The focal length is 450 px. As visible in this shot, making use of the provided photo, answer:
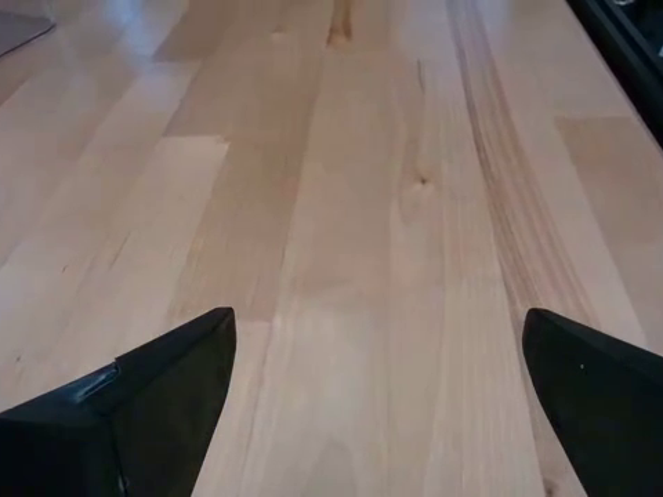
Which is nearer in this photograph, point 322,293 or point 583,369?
point 583,369

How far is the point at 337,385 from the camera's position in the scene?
16.2 centimetres

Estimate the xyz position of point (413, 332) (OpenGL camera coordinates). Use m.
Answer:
(0.032, -0.033, -0.174)

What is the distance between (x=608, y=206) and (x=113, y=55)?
369 millimetres

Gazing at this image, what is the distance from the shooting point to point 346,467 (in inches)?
5.67

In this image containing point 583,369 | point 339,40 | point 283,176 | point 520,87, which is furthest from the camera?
point 339,40

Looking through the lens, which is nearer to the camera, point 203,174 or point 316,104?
point 203,174

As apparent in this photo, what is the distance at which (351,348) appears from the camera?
172 millimetres

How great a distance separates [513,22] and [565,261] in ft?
0.780

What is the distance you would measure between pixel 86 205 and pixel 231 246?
93mm

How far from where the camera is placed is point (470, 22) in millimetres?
346

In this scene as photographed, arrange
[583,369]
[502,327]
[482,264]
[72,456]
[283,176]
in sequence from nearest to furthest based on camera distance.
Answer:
[72,456] < [583,369] < [502,327] < [482,264] < [283,176]

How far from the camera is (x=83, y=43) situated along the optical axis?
0.383 metres

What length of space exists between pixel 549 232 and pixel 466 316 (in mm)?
61

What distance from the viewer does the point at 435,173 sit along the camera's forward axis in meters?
0.233

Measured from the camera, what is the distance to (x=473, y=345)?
169 mm

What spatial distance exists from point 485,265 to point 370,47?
21.3 cm

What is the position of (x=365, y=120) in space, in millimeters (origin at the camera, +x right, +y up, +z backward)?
(20, 77, -270)

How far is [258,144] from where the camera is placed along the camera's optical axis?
26.3 cm

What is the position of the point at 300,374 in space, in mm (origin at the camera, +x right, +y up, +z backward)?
(-12, -47, -166)

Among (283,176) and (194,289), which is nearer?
(194,289)

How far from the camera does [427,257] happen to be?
0.648 ft

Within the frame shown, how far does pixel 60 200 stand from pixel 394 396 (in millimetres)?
208
